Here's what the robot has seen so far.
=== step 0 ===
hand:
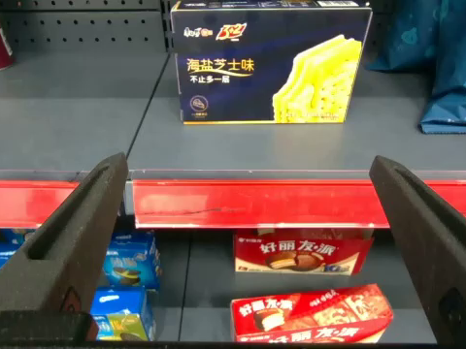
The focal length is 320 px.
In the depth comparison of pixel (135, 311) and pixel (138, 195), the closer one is pixel (138, 195).
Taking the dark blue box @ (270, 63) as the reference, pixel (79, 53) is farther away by 8.0 inches.
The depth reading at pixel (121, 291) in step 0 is 19.4 inches.
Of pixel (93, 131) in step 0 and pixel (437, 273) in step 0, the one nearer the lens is pixel (437, 273) in step 0.
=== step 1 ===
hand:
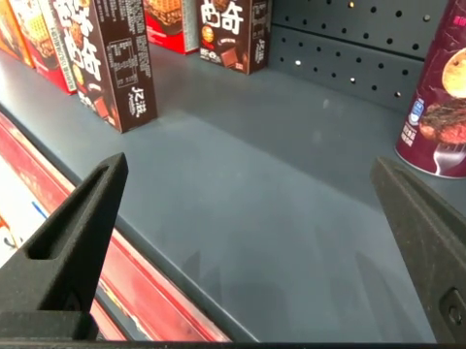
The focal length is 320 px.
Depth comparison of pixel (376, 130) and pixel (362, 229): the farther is pixel (376, 130).
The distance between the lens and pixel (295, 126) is 13.8 inches.
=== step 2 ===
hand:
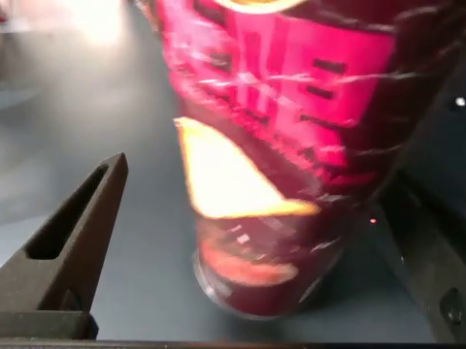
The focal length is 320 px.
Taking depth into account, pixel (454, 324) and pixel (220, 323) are 4.5 inches apart.
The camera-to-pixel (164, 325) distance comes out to 6.5 inches.
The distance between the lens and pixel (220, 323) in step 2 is 6.6 inches.
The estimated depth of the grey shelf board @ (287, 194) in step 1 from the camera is 10.7 inches.
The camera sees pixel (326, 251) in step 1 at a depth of 9.0 inches.
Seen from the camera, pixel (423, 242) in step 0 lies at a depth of 3.6 inches.
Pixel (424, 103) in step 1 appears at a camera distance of 10.6 inches.
